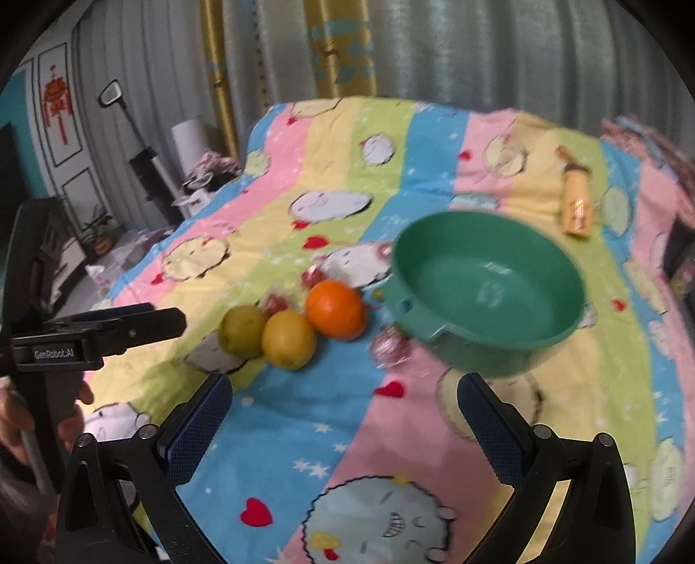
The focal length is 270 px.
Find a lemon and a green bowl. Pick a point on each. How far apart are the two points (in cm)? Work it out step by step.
Lemon: at (288, 341), depth ≈ 24.0 cm
Green bowl: at (478, 286), depth ≈ 30.8 cm
Offset across the image ≈ 22.7 cm
Depth offset = 30.8 - 24.0 = 6.8 cm
Distance = sqrt(offset across the image^2 + depth offset^2) = sqrt(22.7^2 + 6.8^2) = 23.7 cm
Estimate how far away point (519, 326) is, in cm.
25.6
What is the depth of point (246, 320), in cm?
25.4
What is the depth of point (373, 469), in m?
0.178
